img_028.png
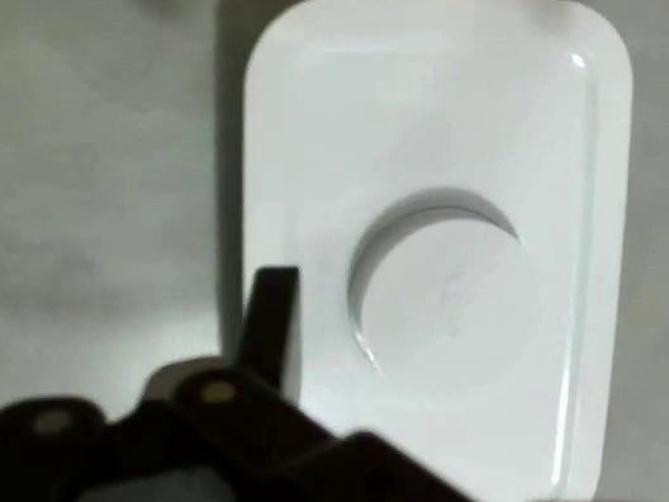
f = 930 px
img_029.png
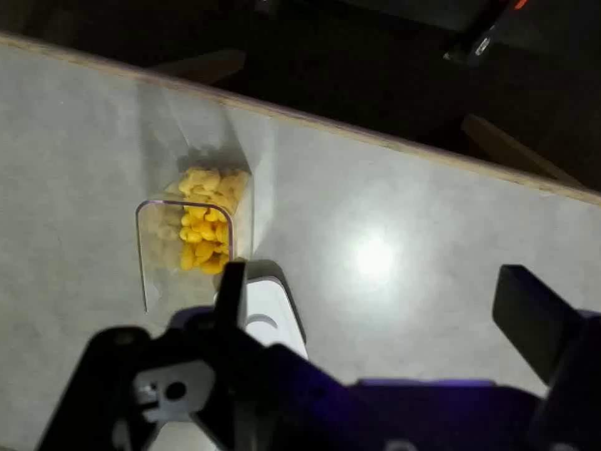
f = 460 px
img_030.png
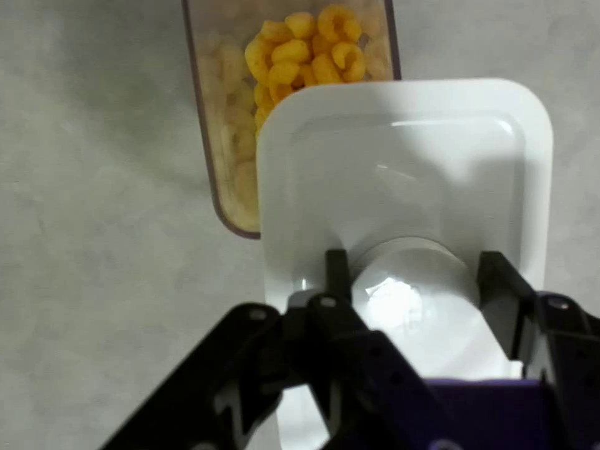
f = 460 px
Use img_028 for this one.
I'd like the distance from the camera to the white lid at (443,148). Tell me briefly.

Estimated at 25.9 cm.

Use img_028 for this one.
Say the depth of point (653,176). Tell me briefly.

I'd say 29.2 cm.

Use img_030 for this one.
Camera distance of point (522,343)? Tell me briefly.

It's 12.9 cm away.

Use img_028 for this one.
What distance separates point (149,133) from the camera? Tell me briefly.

Close to 25.7 cm.

